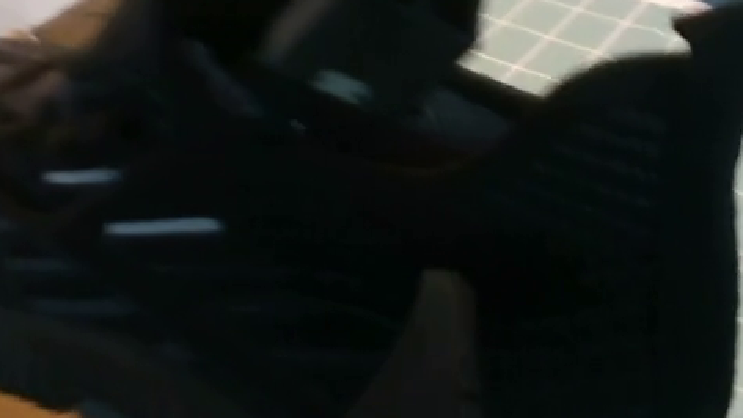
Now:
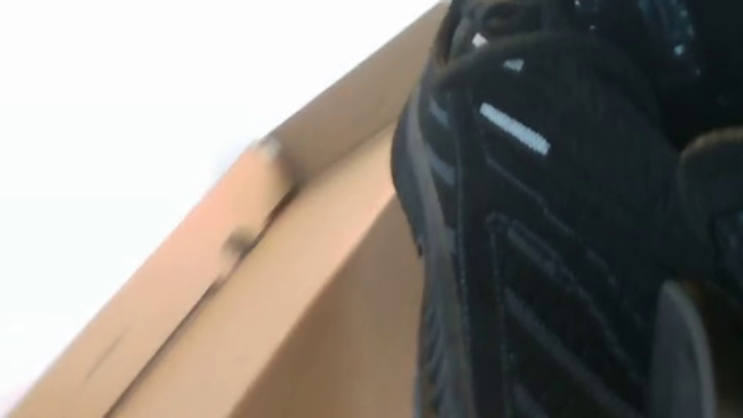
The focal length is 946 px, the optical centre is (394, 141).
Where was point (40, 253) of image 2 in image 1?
out of view
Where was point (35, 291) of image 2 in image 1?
out of view
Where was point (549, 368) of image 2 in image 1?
on the gripper
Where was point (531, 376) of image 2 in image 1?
on the gripper
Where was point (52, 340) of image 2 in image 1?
out of view
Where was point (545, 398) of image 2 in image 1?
on the gripper
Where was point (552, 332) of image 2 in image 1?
on the gripper
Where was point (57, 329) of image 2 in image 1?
out of view
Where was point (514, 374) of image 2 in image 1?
on the gripper
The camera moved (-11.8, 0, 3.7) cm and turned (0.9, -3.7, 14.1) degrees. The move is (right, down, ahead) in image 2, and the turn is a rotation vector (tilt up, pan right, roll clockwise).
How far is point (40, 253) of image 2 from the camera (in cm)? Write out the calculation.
Match in image 1: out of view, so can't triangulate
Depth by eye ≈ 49.5 cm
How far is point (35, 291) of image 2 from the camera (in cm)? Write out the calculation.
Match in image 1: out of view, so can't triangulate
Depth by eye ≈ 49.5 cm
